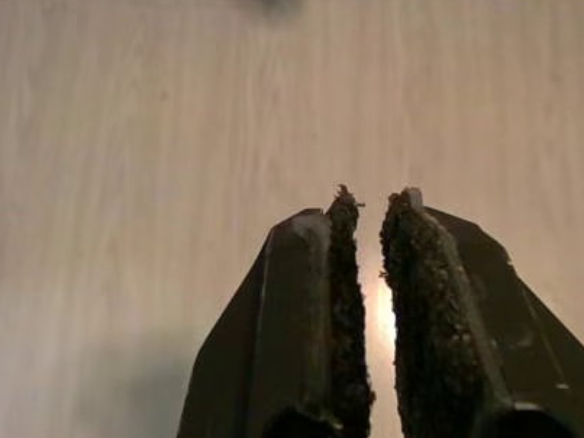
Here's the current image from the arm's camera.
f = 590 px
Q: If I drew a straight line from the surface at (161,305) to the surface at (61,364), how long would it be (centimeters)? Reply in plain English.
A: The real-world distance between the surface at (161,305) and the surface at (61,364) is approximately 12.0 cm.
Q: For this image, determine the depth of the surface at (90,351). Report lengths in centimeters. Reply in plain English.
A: Seen from the camera, the surface at (90,351) lies at a depth of 64.7 cm.
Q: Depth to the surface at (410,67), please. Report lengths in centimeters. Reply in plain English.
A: The surface at (410,67) lies at roughly 70.8 cm from the camera.
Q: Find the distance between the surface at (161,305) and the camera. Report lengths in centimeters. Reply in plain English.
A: Seen from the camera, the surface at (161,305) lies at a depth of 65.4 cm.
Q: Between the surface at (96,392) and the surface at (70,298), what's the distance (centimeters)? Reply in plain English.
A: The surface at (96,392) and the surface at (70,298) are 10.5 cm apart.
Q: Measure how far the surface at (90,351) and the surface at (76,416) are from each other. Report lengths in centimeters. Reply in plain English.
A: In the real scene, the surface at (90,351) and the surface at (76,416) are separated by 6.6 cm, point to point.
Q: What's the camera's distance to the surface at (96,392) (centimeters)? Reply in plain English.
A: Seen from the camera, the surface at (96,392) lies at a depth of 63.7 cm.
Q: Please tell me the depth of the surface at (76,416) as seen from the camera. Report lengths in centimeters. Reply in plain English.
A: Seen from the camera, the surface at (76,416) lies at a depth of 63.3 cm.
